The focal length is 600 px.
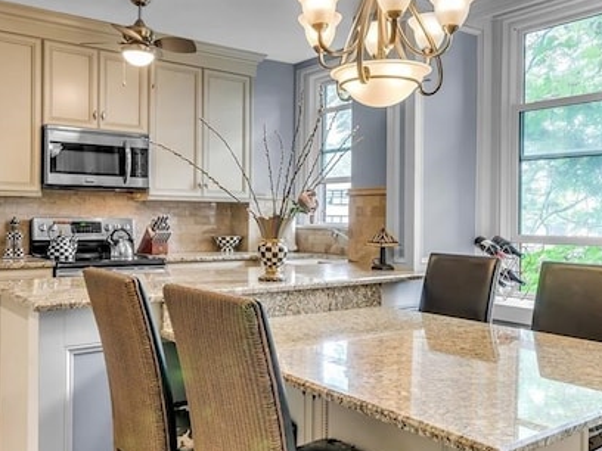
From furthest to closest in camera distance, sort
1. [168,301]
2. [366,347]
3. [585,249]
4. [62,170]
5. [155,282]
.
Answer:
1. [62,170]
2. [585,249]
3. [155,282]
4. [366,347]
5. [168,301]

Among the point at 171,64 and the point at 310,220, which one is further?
the point at 310,220

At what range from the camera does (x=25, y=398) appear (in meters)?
2.09

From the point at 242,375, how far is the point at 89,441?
47.7 inches

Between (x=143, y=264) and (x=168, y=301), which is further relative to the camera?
(x=143, y=264)

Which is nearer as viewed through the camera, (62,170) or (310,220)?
(62,170)

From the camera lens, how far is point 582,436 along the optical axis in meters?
1.57

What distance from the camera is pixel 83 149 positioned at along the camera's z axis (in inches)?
159

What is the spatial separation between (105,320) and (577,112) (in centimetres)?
273

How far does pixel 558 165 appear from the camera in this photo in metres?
3.39

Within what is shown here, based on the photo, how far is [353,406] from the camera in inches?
49.5

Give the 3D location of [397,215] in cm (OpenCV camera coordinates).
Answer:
(55, -6, 347)

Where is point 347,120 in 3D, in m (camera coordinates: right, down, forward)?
(0.38, -0.87, 4.96)

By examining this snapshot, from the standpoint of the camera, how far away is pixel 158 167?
4.47 metres

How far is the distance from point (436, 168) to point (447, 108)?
37cm

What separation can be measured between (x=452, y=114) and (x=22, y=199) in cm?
295

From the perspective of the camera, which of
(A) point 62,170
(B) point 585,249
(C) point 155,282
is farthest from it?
(A) point 62,170

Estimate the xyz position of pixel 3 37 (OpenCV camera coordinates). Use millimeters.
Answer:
(-1880, -1190, 3710)

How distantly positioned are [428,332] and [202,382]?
0.95 meters

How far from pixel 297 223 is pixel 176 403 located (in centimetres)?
328

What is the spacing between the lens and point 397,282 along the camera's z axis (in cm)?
313

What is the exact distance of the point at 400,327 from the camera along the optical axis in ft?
6.92

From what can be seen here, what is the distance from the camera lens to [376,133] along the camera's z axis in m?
3.88
